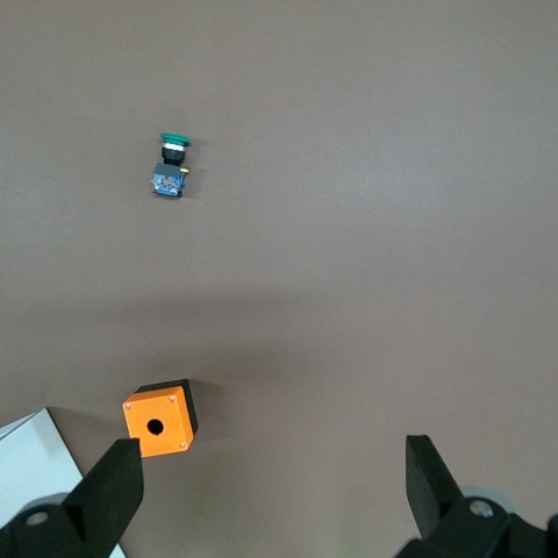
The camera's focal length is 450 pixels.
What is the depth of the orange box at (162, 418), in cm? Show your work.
Actual size ~ 8.8 cm
Edge pixels: (127, 425), (194, 412)
Apparent size = sqrt((194 - 127)**2 + (425 - 412)**2) = 68 px
Distance from the camera = focal length * actual size / apparent size = 450 * 8.8 / 68 = 58.2 cm
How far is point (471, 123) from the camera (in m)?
0.591
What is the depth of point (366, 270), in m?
0.618
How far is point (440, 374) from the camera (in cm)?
63.6
